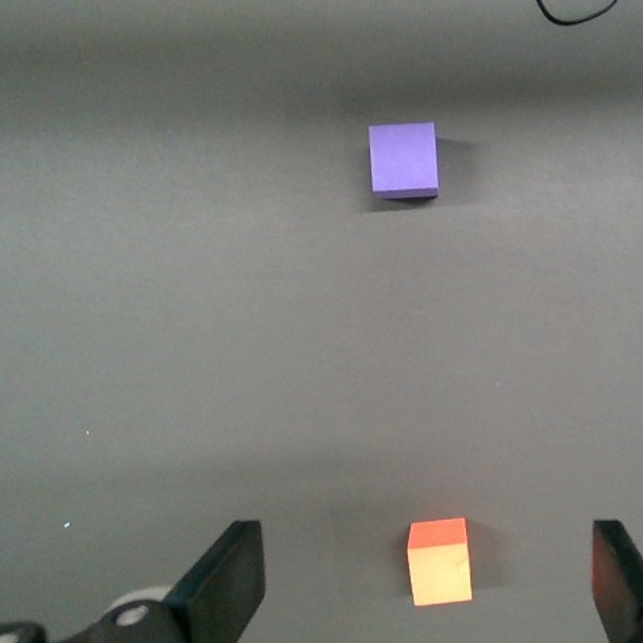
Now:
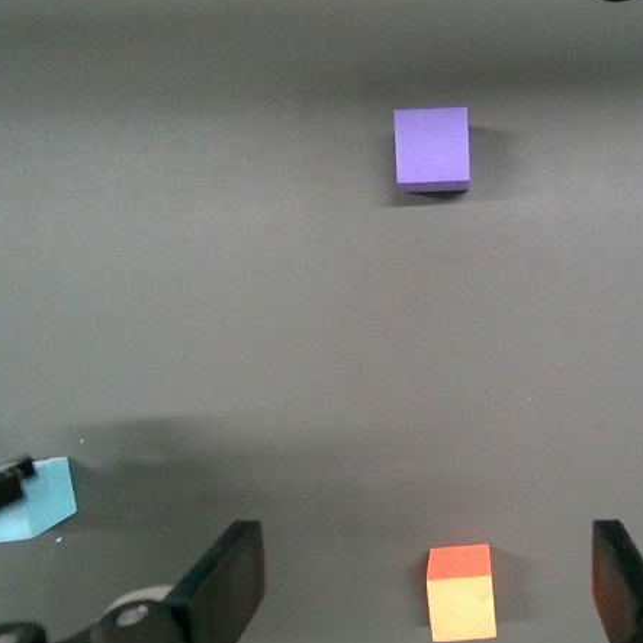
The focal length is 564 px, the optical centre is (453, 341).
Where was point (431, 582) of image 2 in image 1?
[412, 553]
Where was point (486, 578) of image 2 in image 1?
[462, 548]
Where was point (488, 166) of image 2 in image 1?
[455, 174]
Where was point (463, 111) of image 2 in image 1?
[430, 125]
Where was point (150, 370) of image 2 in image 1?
[149, 366]
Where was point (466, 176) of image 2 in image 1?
[435, 183]
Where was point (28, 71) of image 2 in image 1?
[32, 93]
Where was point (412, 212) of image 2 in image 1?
[388, 217]
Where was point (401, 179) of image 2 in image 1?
[376, 187]
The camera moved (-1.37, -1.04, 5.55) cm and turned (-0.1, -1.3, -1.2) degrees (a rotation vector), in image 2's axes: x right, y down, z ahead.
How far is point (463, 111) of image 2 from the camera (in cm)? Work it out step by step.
Same point in image 1: (430, 125)
Lens distortion: small
Corrected for the turn = (430, 125) rotated by (0.1, 1.3, 1.2) degrees = (447, 124)
Parallax in x = 447 - 463 = -16 px
Pixels from centre = 447 - 453 = -6 px
Depth = (focal length * move right - pixels from centre * move ahead) / parallax = (564 * (-1.37) - (-6) * 5.55) / (-16) = (-772.68 - (-33.3)) / (-16) = -739.38 / (-16) = 46.2 cm
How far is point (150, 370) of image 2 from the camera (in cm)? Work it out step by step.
Same point in image 1: (149, 366)
Lens distortion: small
Corrected for the turn = (149, 366) rotated by (0.1, 1.3, 1.2) degrees = (165, 359)
Parallax in x = 165 - 150 = 15 px
Pixels from centre = 165 - 453 = -288 px
Depth = (focal length * move right - pixels from centre * move ahead) / parallax = (564 * (-1.37) - (-288) * 5.55) / 15 = (-772.68 - (-1598.4)) / 15 = 825.72 / 15 = 55.0 cm
